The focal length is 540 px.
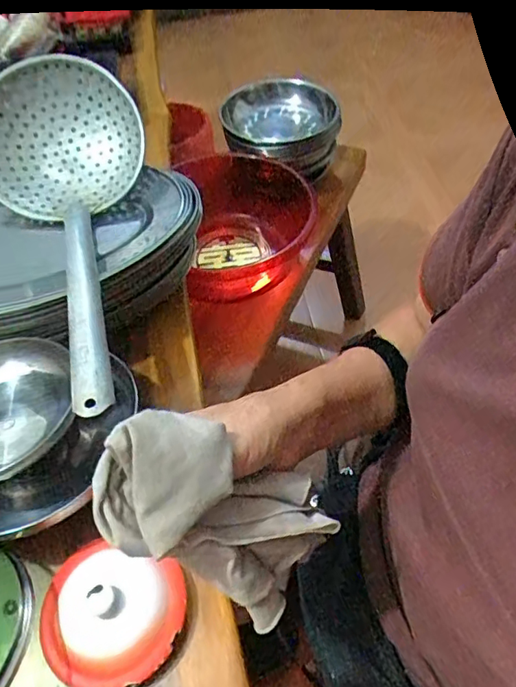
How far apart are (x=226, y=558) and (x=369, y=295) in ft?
5.419

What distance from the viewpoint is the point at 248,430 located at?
310mm

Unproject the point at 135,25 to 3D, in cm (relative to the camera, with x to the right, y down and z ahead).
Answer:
(-23.8, -61.9, 103.8)

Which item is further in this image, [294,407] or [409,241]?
[409,241]

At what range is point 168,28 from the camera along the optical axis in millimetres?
1240

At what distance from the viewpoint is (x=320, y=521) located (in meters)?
0.330

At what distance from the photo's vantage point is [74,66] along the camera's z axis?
573 millimetres

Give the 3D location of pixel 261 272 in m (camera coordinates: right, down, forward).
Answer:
(0.005, -0.118, 0.891)

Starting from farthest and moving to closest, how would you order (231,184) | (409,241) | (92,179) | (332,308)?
(409,241) → (332,308) → (231,184) → (92,179)

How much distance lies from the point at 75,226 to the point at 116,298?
0.303 ft

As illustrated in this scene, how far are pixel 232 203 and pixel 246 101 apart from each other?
26.1 cm

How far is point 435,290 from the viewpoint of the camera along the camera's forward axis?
1.280 feet

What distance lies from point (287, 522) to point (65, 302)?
275 millimetres

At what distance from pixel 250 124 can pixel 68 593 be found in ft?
3.283

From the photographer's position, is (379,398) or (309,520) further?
(379,398)

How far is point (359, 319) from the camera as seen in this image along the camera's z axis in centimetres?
148.1

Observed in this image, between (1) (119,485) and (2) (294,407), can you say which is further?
(2) (294,407)

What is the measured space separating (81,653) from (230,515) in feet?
0.530

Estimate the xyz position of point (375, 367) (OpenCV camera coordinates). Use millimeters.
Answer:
(88, 18, 399)

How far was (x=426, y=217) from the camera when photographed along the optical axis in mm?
1991

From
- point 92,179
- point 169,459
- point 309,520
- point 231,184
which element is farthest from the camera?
point 231,184

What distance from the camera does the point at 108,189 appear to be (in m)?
0.574

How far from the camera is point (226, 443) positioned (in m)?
0.295
